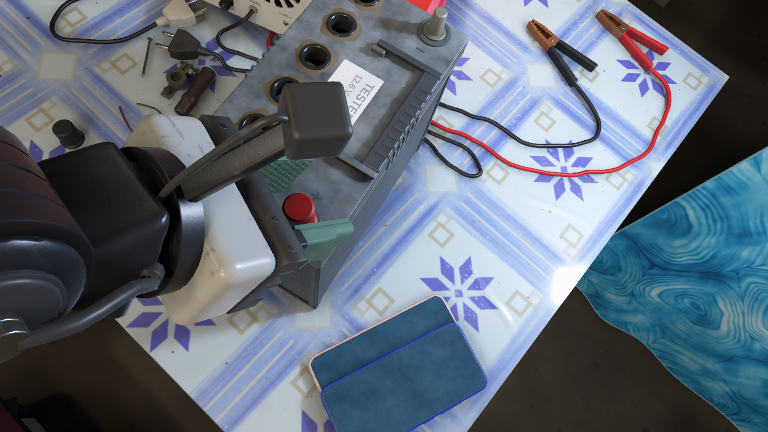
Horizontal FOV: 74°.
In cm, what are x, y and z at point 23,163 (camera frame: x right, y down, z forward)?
(-12.7, -1.8, 17.8)

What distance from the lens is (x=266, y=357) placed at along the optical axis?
51.0cm

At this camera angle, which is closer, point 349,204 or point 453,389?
point 349,204

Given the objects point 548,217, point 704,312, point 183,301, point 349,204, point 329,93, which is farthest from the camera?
point 704,312

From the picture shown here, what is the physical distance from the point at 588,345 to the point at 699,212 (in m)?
0.573

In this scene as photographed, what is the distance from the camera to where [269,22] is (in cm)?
62.3

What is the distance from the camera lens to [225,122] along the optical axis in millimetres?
278

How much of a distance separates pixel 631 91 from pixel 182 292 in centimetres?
66.8

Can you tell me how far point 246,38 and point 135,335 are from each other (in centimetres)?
37.7

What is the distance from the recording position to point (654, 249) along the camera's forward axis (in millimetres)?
988

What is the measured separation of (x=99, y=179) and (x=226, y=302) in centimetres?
8.0

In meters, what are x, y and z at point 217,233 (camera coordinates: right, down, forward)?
(-0.075, 0.008, 0.227)

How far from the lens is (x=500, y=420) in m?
1.216

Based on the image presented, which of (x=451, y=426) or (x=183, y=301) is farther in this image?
(x=451, y=426)

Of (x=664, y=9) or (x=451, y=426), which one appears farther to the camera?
(x=664, y=9)

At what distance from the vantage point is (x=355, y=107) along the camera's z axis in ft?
1.293

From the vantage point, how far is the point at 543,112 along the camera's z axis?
66.5cm

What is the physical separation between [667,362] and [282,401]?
3.613ft

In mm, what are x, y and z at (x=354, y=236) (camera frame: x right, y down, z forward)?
(-29, 20, 495)

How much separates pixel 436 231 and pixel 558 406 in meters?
0.882

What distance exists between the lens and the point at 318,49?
410mm

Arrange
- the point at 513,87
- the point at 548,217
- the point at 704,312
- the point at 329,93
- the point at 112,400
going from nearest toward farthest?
the point at 329,93 → the point at 548,217 → the point at 513,87 → the point at 704,312 → the point at 112,400

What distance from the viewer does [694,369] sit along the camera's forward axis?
116.8 cm
